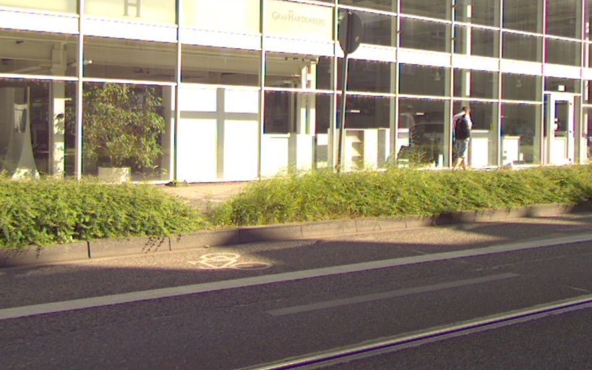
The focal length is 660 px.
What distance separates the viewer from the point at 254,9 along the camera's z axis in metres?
14.4

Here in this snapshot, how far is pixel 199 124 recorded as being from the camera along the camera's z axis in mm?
14440

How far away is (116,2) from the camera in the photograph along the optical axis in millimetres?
12419

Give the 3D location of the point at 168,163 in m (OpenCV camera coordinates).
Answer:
(-2.72, -0.43, 13.86)

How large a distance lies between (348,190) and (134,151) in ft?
18.2

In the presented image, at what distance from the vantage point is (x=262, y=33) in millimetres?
14650

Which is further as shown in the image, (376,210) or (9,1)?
(9,1)

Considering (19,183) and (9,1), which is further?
(9,1)

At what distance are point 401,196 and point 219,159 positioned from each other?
544cm

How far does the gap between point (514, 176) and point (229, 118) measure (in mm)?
5909

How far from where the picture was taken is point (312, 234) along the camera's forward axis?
27.8ft

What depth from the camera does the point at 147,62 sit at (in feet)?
49.3

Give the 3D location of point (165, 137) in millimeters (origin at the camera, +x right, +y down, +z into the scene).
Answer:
(-2821, -961, 13980)

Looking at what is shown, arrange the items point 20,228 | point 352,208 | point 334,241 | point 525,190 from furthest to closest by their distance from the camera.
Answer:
point 525,190 → point 352,208 → point 334,241 → point 20,228

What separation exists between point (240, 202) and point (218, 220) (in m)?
1.20

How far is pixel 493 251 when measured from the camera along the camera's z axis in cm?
803

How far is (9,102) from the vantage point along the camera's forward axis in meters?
14.2

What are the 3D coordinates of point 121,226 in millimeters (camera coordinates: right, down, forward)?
(-2044, 485, 7562)

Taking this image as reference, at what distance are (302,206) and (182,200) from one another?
187 centimetres

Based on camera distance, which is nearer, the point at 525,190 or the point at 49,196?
the point at 49,196

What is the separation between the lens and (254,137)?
14.8 meters

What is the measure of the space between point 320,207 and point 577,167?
672cm

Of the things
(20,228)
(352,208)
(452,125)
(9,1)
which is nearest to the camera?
(20,228)
